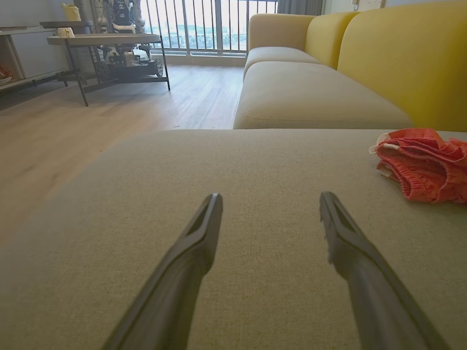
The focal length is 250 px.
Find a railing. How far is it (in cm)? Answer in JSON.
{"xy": [199, 16], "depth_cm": 361.4}
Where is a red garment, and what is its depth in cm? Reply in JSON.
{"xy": [455, 171], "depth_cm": 27.0}
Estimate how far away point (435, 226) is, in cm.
27.9
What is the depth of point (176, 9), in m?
3.547
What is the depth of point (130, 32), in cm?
245.7
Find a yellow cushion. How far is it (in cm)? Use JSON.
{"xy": [327, 28], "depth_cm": 187.7}
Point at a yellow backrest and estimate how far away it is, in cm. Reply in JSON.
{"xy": [459, 58], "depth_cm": 66.1}
